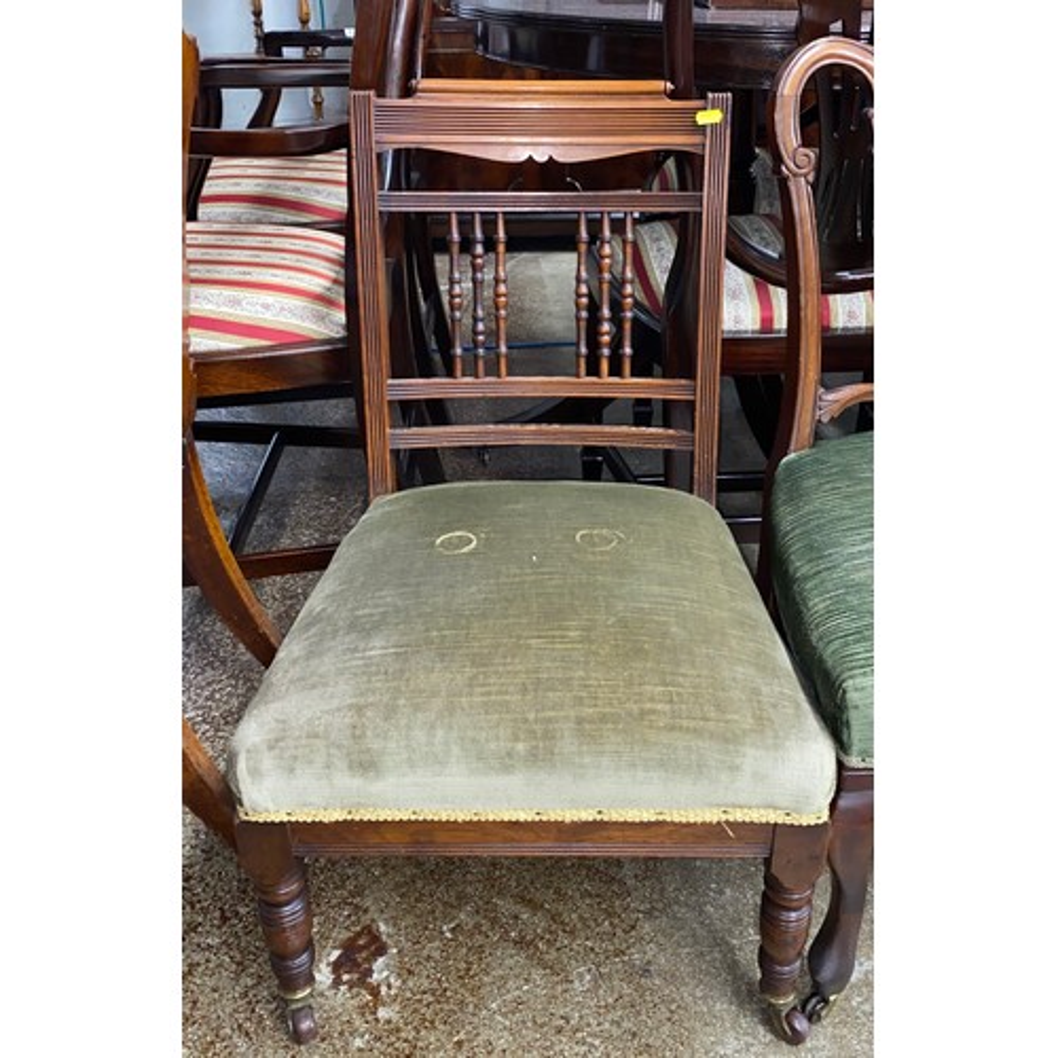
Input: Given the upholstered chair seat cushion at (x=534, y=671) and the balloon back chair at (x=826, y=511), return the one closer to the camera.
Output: upholstered chair seat cushion
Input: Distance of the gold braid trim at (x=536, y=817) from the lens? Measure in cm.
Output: 131.3
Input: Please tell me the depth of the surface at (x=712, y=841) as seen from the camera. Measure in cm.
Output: 134.6
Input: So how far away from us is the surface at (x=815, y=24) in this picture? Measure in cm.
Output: 172.2
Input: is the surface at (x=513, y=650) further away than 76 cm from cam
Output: yes
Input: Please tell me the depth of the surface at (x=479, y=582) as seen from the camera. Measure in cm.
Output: 141.5
